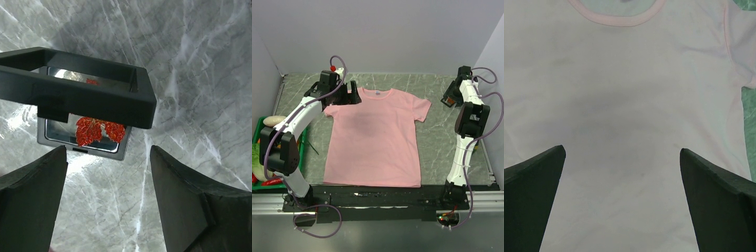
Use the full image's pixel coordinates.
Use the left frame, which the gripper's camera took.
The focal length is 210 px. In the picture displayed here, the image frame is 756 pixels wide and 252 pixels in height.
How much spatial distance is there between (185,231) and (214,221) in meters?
0.03

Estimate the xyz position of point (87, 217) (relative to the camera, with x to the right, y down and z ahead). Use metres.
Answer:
(-0.039, 0.092, 0.207)

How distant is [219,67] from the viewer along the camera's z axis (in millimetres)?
138

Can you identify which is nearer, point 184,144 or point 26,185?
point 26,185

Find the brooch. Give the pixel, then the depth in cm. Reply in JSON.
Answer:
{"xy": [97, 131], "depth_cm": 14.1}

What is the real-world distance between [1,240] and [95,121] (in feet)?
0.28

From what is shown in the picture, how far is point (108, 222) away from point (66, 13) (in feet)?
0.62

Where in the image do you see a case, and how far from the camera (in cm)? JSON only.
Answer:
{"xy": [56, 92], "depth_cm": 6.6}

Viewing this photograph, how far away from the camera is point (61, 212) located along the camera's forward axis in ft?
0.67

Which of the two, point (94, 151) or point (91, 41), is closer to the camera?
point (91, 41)

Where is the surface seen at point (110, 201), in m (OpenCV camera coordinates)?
(-0.015, 0.071, 0.195)

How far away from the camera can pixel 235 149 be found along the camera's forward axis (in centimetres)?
16.5

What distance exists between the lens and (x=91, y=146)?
159mm

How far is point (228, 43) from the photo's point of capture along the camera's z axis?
0.13m

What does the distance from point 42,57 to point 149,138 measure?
0.10 meters

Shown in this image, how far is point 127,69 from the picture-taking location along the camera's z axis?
12.3 cm

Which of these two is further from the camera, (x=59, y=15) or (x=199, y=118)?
(x=199, y=118)

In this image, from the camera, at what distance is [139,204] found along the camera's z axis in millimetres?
196

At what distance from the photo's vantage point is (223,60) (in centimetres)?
13.6
